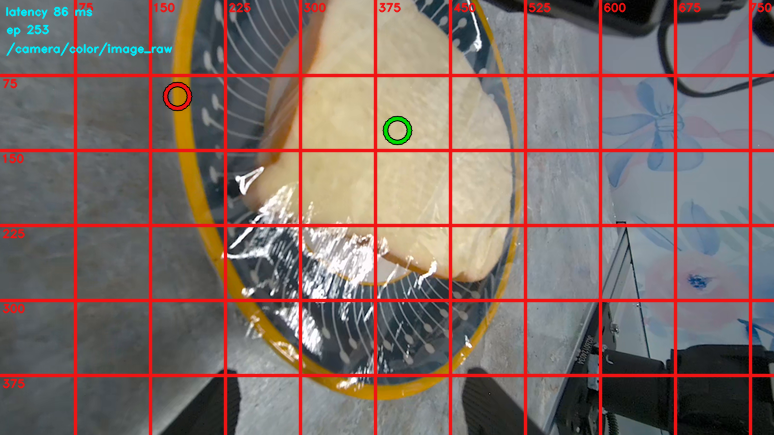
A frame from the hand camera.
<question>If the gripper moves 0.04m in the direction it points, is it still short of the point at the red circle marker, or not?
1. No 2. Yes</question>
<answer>1.</answer>
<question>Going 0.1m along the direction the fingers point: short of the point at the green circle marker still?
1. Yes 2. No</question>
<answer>2.</answer>
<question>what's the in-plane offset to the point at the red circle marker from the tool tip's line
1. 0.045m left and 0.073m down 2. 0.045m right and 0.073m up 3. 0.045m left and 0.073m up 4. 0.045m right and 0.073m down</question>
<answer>3.</answer>
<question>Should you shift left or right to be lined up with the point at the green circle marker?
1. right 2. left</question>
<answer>1.</answer>
